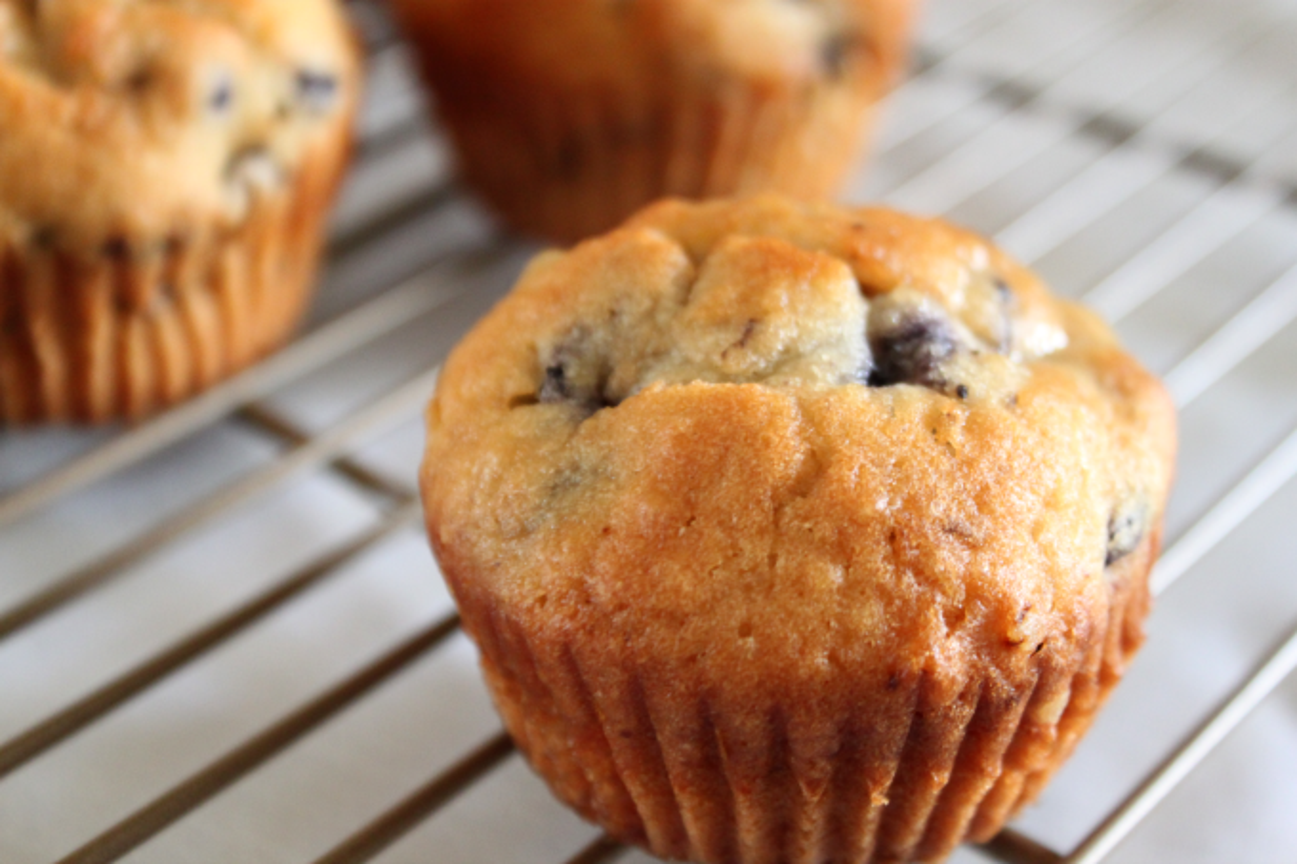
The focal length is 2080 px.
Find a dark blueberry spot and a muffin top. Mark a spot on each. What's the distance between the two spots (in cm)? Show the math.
Dark blueberry spot: pixel (912, 351), depth ≈ 20.4 cm
Muffin top: pixel (796, 449), depth ≈ 19.2 cm
Gap across the image ≈ 1.5 cm
Depth gap = 20.4 − 19.2 = 1.2 cm
Straight-line distance = √(gap across the image² + depth gap²) = √(1.5² + 1.2²) = 1.9 cm
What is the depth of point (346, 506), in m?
0.267
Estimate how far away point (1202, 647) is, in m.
0.245
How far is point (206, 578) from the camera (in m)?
0.254
